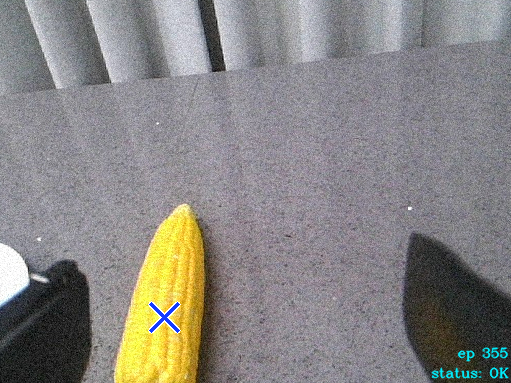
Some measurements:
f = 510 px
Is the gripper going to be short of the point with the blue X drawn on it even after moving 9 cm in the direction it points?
yep
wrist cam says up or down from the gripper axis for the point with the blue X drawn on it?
down
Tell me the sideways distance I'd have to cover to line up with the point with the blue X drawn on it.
left 5.1 cm
